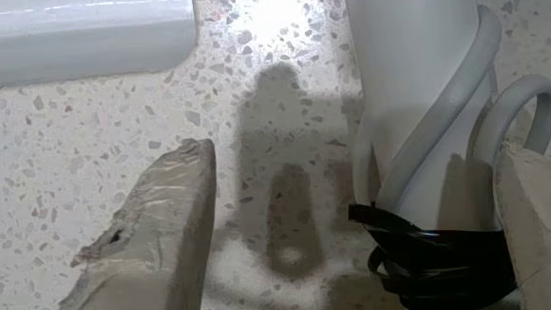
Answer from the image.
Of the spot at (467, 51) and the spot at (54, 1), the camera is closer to the spot at (467, 51).
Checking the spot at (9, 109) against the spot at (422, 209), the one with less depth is the spot at (422, 209).
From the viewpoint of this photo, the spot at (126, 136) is 0.228 meters away.
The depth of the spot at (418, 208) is 0.166 meters.
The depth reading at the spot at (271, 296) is 0.237 meters.
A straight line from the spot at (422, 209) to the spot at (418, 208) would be 0.001 meters long.
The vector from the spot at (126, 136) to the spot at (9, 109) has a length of 0.043 meters.
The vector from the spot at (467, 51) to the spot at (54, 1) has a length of 0.141 meters.
